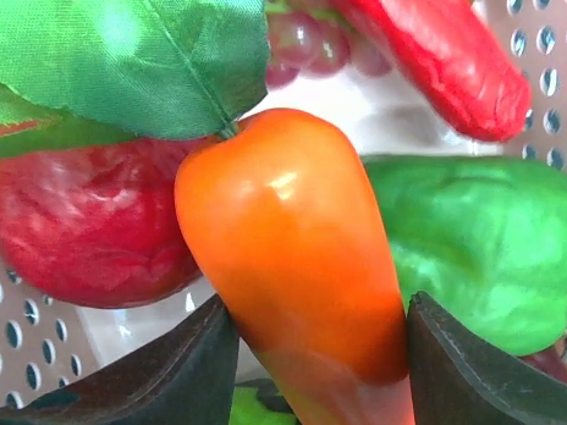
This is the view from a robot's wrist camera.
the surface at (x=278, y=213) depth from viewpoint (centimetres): 10.5
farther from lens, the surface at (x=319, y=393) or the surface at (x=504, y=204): surface at (x=504, y=204)
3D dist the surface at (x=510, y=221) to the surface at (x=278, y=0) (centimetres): 10.1
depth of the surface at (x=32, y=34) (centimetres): 9.1
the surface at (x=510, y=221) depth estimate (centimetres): 16.0
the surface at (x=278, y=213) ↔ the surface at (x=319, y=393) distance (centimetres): 5.7
